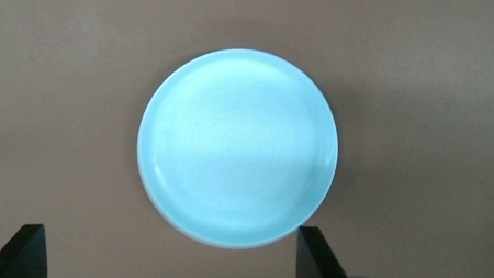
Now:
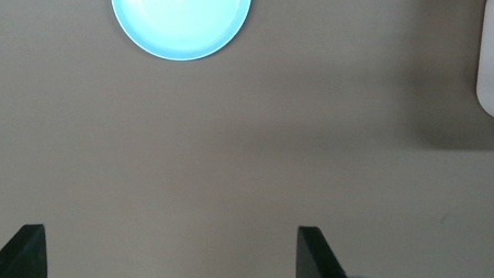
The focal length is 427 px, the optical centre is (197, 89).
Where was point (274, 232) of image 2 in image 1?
out of view
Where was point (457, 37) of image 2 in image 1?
out of view
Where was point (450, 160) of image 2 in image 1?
out of view
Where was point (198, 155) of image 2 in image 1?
out of view
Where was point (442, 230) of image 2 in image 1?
out of view
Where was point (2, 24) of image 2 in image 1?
out of view
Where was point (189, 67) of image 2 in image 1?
[237, 250]
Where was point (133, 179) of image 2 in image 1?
out of view
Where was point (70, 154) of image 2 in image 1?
out of view
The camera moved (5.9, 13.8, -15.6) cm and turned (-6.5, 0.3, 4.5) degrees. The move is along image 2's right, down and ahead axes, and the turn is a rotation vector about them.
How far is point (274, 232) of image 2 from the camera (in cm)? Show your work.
In image 1: out of view, so can't triangulate
Depth by eye ≈ 62.8 cm
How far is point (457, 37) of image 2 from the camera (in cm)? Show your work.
In image 1: out of view, so can't triangulate
Depth by eye ≈ 57.8 cm
